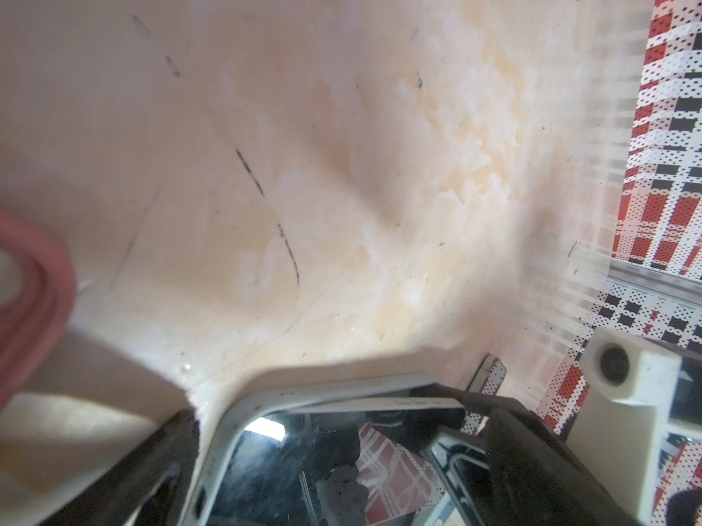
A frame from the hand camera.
What's the depth to the spot at (174,454)? Round it. Write numbers in words. eight centimetres
Camera distance of the spot at (550,160)? Round it. Write numbers in words. twenty-two centimetres
Let me know the depth of the spot at (363,343). Round it. Write numbers in words. fourteen centimetres
Need to know if the spot at (578,188) is further from the camera than the spot at (24,501). (yes/no) yes
Would you say the spot at (198,119) sits under 10 centimetres away from the camera? (yes/no) yes
So how far away from us is the spot at (639,128) in this picture? Round it. Write numbers in words. forty-two centimetres
Taking depth into account, what's the distance between the spot at (174,454) and the spot at (24,501)? Round it. Write numbers in words. three centimetres
